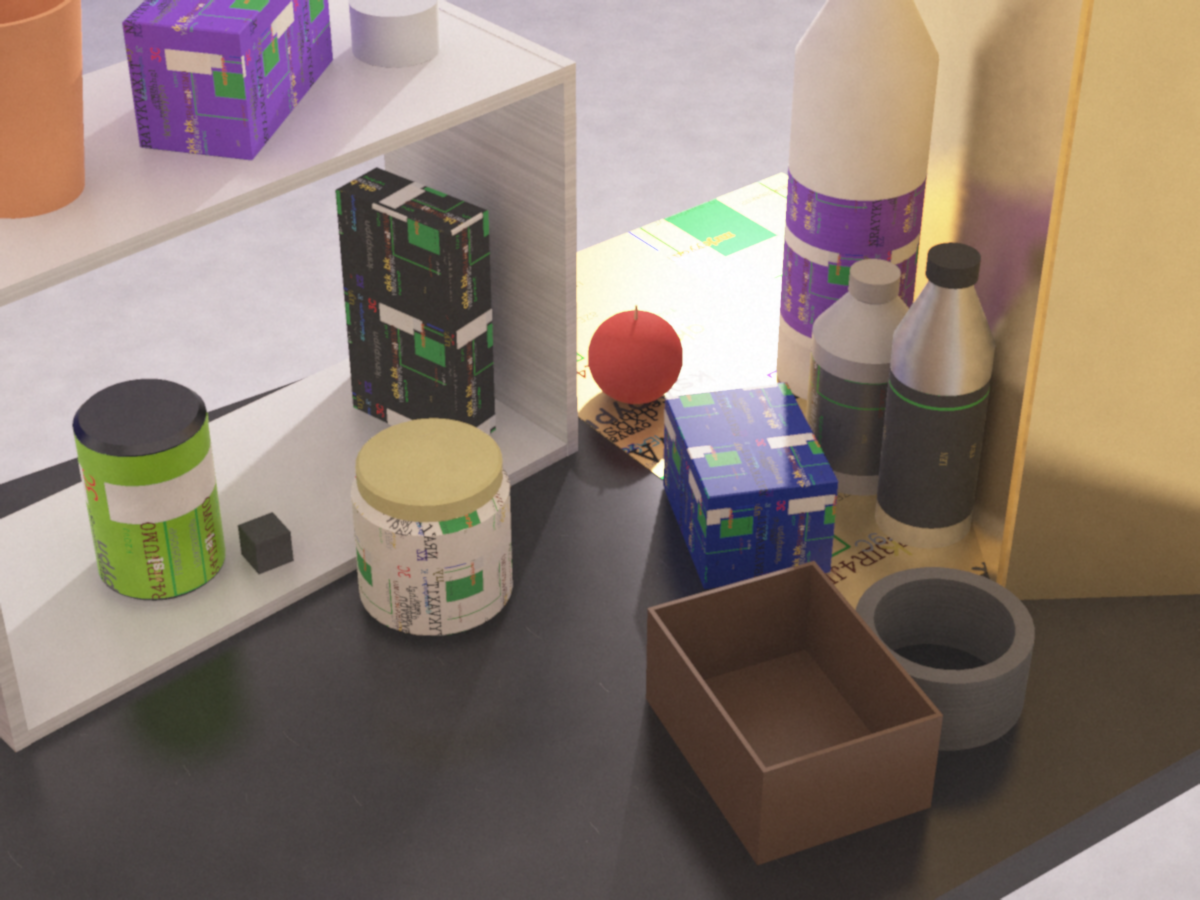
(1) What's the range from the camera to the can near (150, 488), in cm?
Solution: 112.7 cm.
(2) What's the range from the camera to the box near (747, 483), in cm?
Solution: 117.0 cm.
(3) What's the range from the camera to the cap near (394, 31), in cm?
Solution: 113.9 cm.
